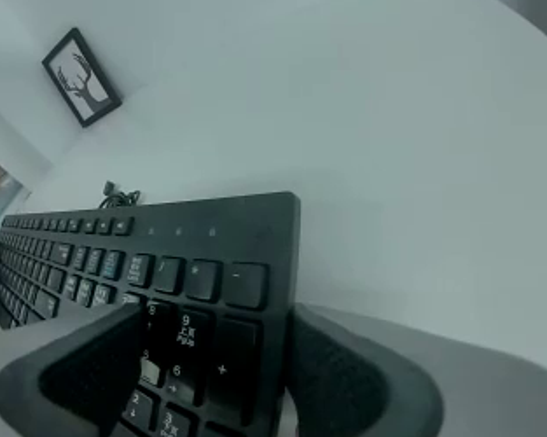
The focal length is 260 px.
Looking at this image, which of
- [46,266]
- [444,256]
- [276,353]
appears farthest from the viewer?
[46,266]

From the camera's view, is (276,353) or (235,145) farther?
(235,145)

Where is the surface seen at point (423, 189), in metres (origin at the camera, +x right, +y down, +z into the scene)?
(0.080, -0.013, 0.134)

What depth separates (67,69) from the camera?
1.381 feet

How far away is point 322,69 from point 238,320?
222 mm

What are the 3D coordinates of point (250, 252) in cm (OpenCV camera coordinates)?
(-0.9, 1.3, 10.4)

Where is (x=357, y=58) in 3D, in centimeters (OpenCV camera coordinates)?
(8.0, -13.8, 20.9)

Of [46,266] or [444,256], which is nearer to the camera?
[444,256]

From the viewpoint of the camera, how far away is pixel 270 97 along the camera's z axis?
0.229m

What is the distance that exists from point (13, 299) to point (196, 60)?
45.8cm

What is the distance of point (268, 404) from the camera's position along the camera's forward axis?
90 millimetres

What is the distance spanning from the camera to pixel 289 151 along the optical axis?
0.183m

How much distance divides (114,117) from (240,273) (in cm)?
51.2

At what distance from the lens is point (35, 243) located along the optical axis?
0.155 m

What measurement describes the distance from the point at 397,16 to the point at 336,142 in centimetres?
18.8

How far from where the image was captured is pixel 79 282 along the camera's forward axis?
12.5 centimetres

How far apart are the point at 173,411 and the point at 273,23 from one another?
46.7cm

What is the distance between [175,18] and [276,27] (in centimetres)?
18.0

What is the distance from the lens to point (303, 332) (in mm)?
95

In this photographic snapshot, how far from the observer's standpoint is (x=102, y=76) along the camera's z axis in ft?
1.430

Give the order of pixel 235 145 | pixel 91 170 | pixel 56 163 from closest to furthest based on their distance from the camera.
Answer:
pixel 235 145 → pixel 91 170 → pixel 56 163

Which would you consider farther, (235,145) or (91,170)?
(91,170)

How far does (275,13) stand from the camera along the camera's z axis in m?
0.336
